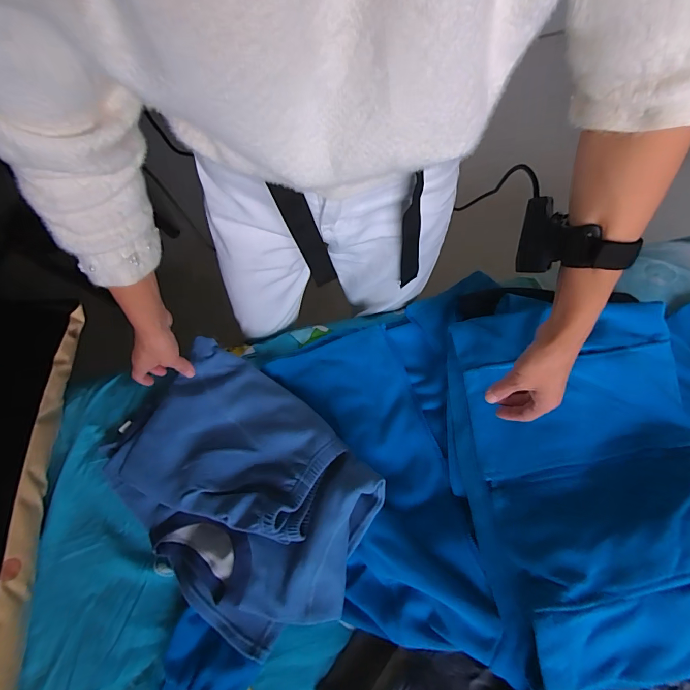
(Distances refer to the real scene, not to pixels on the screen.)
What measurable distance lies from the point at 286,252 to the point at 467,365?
0.317 meters

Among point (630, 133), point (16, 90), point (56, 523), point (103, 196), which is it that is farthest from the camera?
point (56, 523)

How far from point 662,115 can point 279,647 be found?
0.689 meters

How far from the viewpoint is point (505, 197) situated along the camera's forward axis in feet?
2.183

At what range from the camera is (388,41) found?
192mm

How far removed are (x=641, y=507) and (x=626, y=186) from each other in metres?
0.371

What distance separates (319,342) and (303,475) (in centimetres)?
23.6

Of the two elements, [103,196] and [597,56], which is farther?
[103,196]

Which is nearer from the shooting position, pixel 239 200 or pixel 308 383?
pixel 239 200

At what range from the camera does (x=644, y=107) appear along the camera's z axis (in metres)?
0.245

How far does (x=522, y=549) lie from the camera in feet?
1.506

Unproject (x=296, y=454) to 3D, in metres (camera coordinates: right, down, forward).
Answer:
(-0.070, 0.159, 0.556)

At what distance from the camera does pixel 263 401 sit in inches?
23.56

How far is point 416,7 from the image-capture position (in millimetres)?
173

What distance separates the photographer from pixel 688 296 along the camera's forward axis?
694 mm

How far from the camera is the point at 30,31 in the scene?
0.199 m

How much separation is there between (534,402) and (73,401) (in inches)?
28.40

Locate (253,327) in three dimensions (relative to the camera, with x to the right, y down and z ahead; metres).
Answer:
(-0.163, -0.031, 0.680)

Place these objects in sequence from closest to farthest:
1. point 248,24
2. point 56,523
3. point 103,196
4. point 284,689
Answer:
point 248,24
point 103,196
point 284,689
point 56,523

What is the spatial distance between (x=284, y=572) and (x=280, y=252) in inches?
17.42

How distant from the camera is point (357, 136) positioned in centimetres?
25.5

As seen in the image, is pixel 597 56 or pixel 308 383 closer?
pixel 597 56

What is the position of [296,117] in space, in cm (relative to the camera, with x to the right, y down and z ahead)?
(-3.0, -14.2, 23.8)
